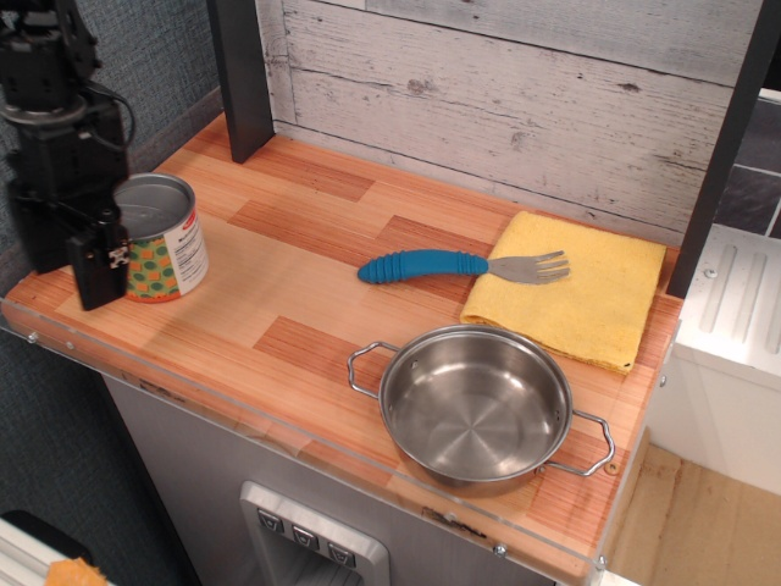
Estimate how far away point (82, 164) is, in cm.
39.6
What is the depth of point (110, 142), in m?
0.403
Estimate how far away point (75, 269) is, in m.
0.404
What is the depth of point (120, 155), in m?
0.412
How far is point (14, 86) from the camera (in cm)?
36.2
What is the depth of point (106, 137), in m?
0.400
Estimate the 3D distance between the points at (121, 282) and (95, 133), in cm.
8.5
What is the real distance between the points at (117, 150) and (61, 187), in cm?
3.7
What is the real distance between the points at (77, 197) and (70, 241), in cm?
2.4
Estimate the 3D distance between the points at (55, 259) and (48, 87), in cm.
12.7
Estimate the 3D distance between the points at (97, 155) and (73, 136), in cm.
1.8
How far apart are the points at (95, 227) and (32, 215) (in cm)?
6.4
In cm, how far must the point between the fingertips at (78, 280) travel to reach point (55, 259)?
2.6
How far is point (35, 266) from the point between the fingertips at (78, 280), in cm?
2.8
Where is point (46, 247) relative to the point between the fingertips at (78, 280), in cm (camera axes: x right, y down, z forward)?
-2.0, -2.0, 0.3
